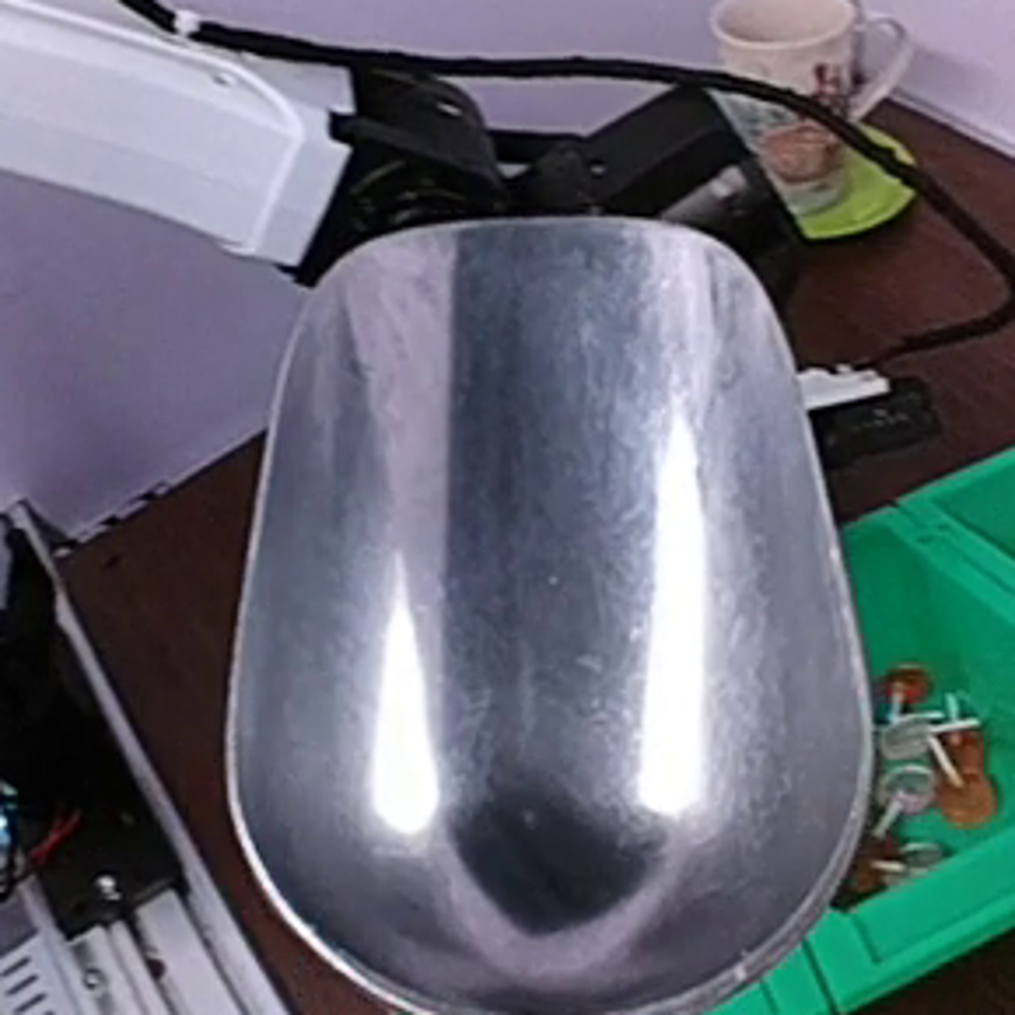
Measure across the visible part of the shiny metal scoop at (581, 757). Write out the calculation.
Actual span ≈ 5.9 cm
Opposite edges: (232, 757), (869, 757)
Span in pixels = 869 - 232 = 637 px
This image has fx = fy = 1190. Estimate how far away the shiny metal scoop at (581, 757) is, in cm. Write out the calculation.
Depth = focal length × actual span / span in pixels = 1190 × 5.9 / 637 = 11.0 cm
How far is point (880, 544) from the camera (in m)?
0.465
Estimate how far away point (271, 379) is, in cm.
80.1
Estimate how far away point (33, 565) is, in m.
0.519
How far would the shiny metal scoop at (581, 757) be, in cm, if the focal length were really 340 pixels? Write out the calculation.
Depth = focal length × actual span / span in pixels = 340 × 5.9 / 637 = 3.1 cm
